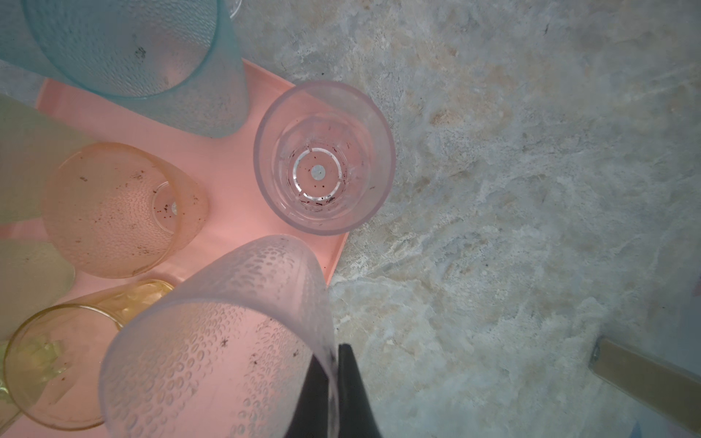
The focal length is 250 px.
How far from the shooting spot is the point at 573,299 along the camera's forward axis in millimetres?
277

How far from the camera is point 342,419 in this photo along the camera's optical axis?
2.41 inches

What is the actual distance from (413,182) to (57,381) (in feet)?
1.002

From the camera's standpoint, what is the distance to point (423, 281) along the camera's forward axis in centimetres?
25.6

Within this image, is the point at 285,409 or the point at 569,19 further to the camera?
the point at 569,19

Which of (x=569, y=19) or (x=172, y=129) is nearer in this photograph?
(x=172, y=129)

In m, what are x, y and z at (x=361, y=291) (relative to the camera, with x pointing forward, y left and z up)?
(0.248, -0.030, -0.070)

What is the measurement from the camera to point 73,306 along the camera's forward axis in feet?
0.474

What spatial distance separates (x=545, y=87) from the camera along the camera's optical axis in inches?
10.11

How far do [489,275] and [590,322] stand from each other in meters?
0.141

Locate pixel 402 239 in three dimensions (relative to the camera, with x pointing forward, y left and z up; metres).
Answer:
(0.250, -0.071, -0.020)

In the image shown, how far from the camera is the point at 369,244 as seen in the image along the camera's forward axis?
0.246 m

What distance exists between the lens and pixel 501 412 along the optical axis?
0.276m

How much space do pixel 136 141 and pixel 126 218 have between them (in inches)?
2.56

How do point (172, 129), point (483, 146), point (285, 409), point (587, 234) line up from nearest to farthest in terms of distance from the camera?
point (285, 409), point (172, 129), point (483, 146), point (587, 234)

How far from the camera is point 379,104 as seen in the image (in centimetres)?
23.8

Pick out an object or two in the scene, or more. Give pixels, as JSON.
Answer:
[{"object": "frosted clear glass", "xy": [212, 341]}, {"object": "smooth clear glass", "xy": [324, 157]}]

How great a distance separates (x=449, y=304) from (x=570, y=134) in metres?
0.214
